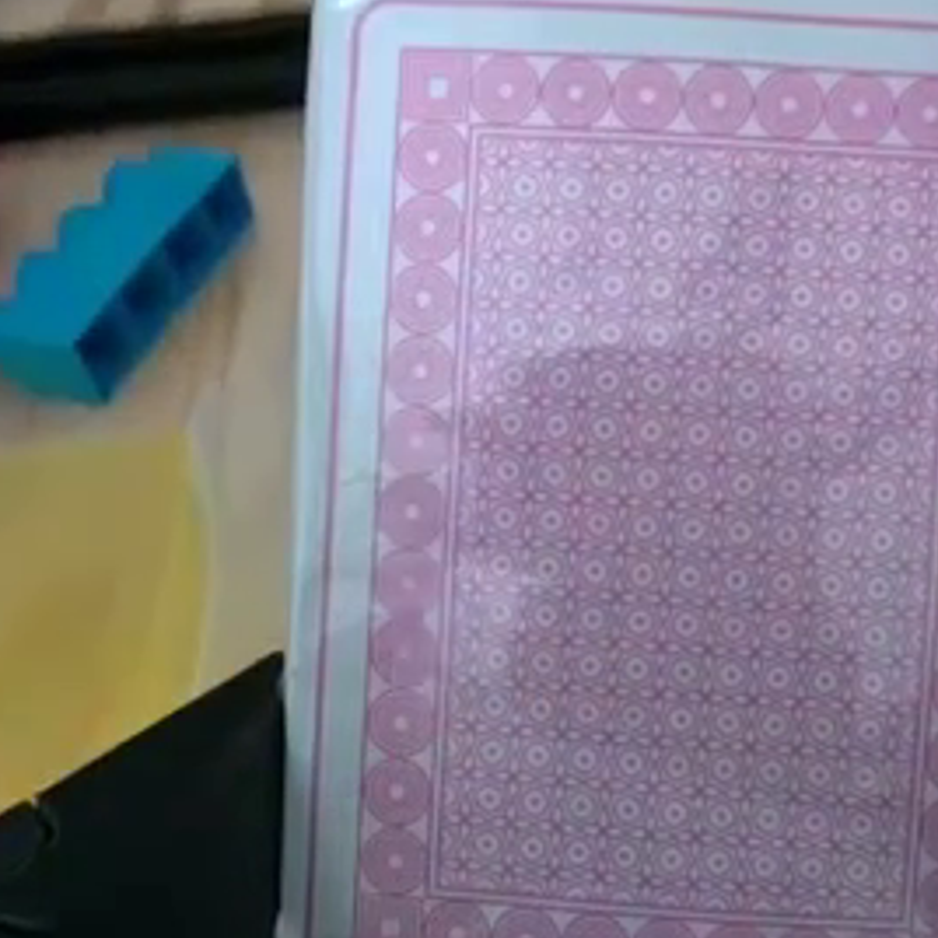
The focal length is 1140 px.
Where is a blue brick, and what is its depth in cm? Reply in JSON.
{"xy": [131, 260], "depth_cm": 42.5}
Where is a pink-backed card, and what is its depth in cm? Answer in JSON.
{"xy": [715, 190], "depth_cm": 9.1}
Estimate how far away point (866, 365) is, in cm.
9.3
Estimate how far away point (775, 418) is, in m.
0.093
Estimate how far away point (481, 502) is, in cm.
9.4
